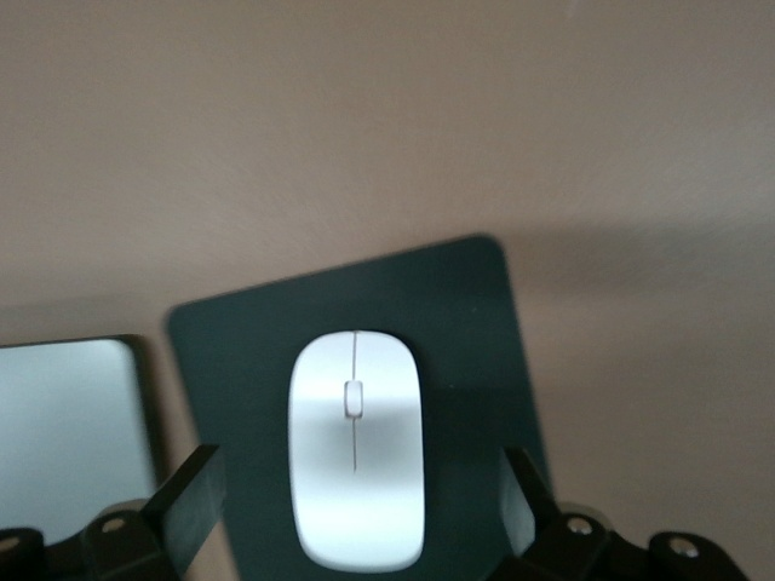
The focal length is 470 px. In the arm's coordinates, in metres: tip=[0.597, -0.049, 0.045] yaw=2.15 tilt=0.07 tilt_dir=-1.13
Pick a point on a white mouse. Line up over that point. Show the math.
White mouse: at (355, 447)
Going straight down, the gripper lands at: (372, 435)
Offset right in the image: about -0.007 m
Offset up in the image: about -0.005 m
Image right, in the arm's axes = (cos(yaw), sin(yaw)) = (cos(2.15), sin(2.15)) = (-0.547, 0.837)
Image up, in the arm's axes = (-sin(yaw), cos(yaw)) = (-0.837, -0.547)
Move = offset right * image right + offset up * image up = -0.007 * (-0.547, 0.837) + (-0.005) * (-0.837, -0.547) = (0.008, -0.003) m
Target = tip + move = (0.597, -0.049) + (0.008, -0.003) = (0.605, -0.052) m
Distance to move = sqrt(0.008^2 + (-0.003)^2) = 0.009 m
Lined up before moving (within 0.02 m)? 0.009 < 0.02, so yes
